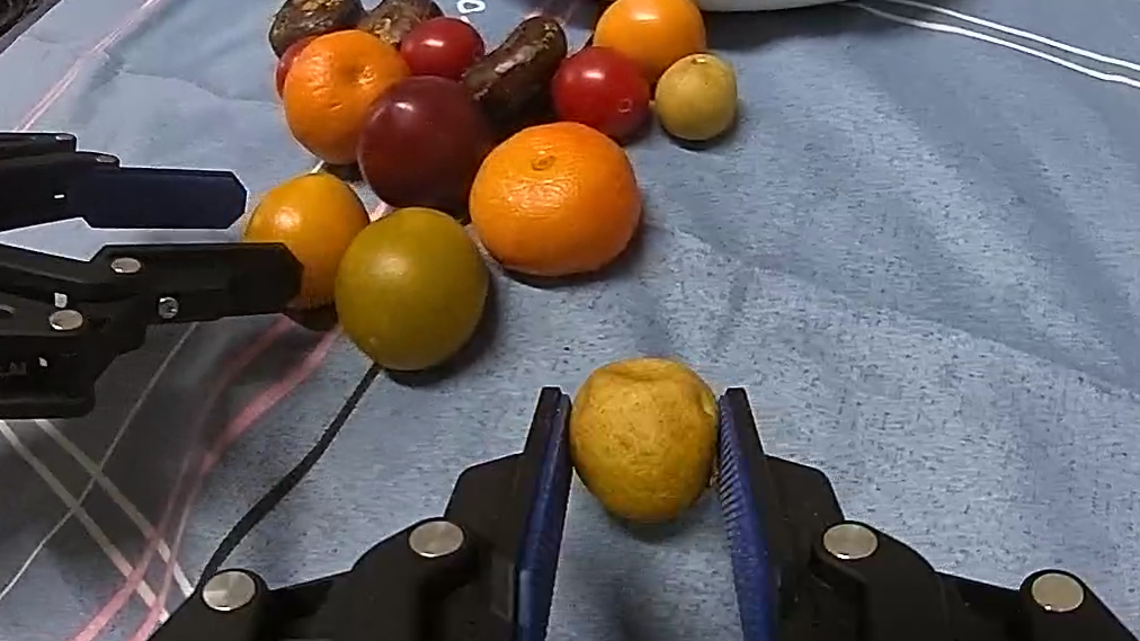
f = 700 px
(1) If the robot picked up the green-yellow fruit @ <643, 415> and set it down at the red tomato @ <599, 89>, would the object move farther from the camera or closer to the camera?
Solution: farther
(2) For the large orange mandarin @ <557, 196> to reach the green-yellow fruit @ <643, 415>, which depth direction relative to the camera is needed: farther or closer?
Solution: closer
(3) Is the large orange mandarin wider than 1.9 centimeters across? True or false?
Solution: true
